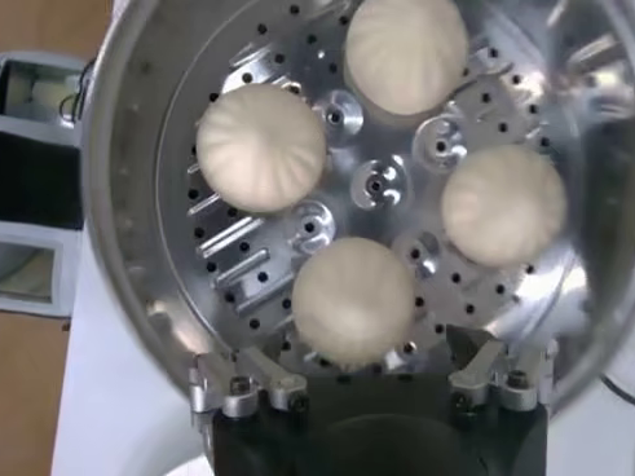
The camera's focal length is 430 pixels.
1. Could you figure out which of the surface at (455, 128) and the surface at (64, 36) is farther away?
surface at (64, 36)
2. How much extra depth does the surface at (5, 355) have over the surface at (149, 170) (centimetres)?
94.4
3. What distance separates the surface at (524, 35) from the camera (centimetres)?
27.2
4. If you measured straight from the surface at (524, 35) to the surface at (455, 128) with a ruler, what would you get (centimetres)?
7.7
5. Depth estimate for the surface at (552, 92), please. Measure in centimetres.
26.9
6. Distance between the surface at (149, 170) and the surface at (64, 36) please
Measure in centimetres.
120.4
